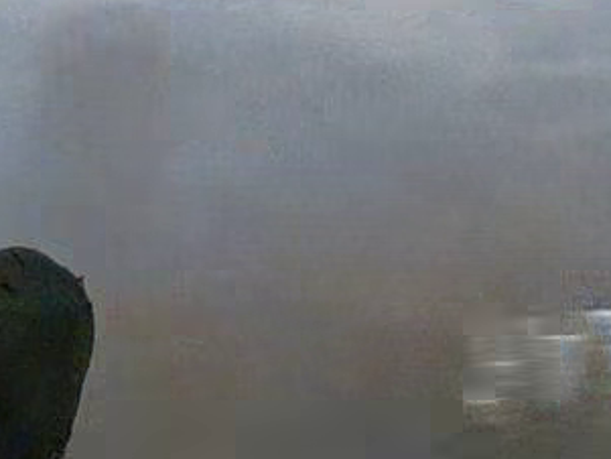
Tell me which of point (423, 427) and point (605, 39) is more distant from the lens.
point (605, 39)
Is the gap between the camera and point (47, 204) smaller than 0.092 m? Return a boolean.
false
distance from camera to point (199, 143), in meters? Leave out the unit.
0.180
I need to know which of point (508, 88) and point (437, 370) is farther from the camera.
point (508, 88)
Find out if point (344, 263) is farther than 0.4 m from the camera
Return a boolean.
false
